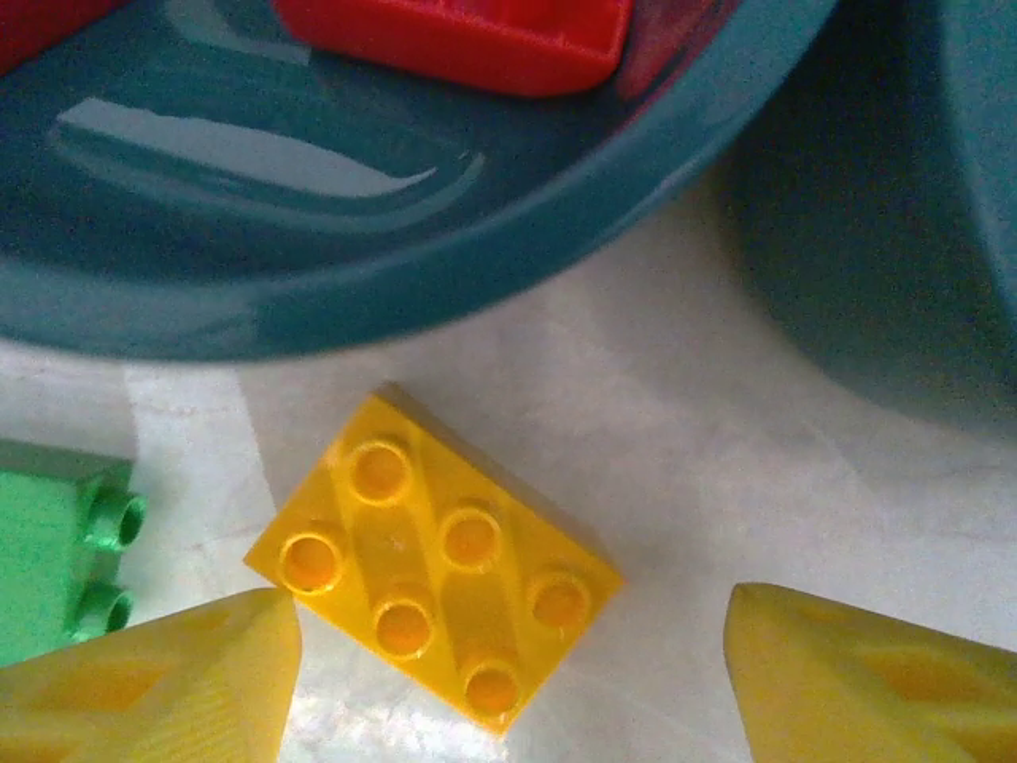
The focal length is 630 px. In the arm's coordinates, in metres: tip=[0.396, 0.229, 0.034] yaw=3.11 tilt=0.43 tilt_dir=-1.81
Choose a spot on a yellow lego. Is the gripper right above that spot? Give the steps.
Yellow lego: at (433, 569)
Spot straight below the gripper: (505, 596)
Offset right in the picture ≈ -0.011 m
Offset up in the picture ≈ 0.005 m
Picture right, in the arm's axes = (cos(yaw), sin(yaw)) = (cos(3.11), sin(3.11)) = (-1.000, 0.032)
Picture up, in the arm's axes = (-sin(yaw), cos(yaw)) = (-0.032, -1.000)
Move = offset right · picture right + offset up · picture up = -0.011 · (-1.000, 0.032) + 0.005 · (-0.032, -1.000) = (0.011, -0.005) m
Target = tip + move = (0.396, 0.229) + (0.011, -0.005) = (0.407, 0.224) m
Distance to move = √(0.011² + (-0.005)²) = 0.012 m
Lined up (within 0.02 m)? 0.012 < 0.02, so yes
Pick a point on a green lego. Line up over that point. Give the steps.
Green lego: at (56, 549)
Spot straight below the gripper: (505, 596)
Offset right in the picture ≈ -0.066 m
Offset up in the picture ≈ 0.012 m
Picture right, in the arm's axes = (cos(yaw), sin(yaw)) = (cos(3.11), sin(3.11)) = (-1.000, 0.032)
Picture up, in the arm's axes = (-sin(yaw), cos(yaw)) = (-0.032, -1.000)
Move = offset right · picture right + offset up · picture up = -0.066 · (-1.000, 0.032) + 0.012 · (-0.032, -1.000) = (0.066, -0.014) m
Target = tip + move = (0.396, 0.229) + (0.066, -0.014) = (0.462, 0.215) m
Distance to move = √(0.066² + (-0.014)²) = 0.067 m
Lined up before moving (within 0.02 m)? 0.067 ≥ 0.02, so no
